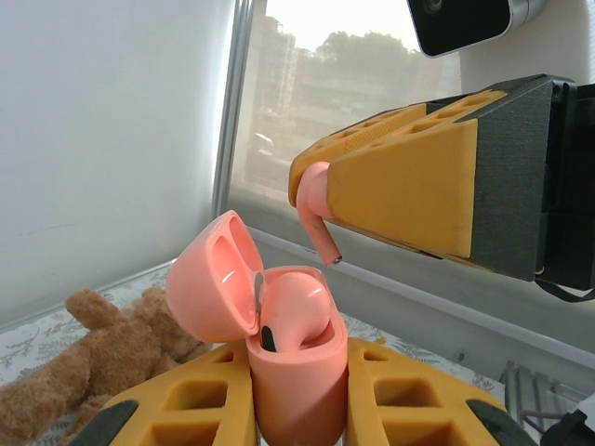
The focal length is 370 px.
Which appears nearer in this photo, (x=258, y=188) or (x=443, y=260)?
(x=443, y=260)

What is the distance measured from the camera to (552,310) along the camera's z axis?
701 millimetres

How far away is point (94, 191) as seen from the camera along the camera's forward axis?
2.270 ft

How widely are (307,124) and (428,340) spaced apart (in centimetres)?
57.0

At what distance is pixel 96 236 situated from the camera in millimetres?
727

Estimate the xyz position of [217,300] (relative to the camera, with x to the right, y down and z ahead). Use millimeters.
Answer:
(-15, 15, 70)

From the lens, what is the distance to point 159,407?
2.60 inches

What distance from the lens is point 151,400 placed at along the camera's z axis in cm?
6.8

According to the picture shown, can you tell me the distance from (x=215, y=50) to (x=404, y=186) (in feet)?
2.79

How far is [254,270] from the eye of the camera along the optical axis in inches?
3.74

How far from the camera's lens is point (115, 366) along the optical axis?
448 millimetres

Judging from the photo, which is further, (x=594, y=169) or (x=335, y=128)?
(x=335, y=128)

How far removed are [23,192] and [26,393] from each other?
1.210ft

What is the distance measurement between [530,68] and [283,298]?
13.5 centimetres

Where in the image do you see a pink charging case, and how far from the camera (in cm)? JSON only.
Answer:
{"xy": [298, 358], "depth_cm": 7.2}

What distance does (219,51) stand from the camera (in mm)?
837

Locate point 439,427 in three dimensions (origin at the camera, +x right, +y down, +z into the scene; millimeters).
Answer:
(25, 35, 62)

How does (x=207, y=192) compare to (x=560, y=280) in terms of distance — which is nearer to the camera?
(x=560, y=280)
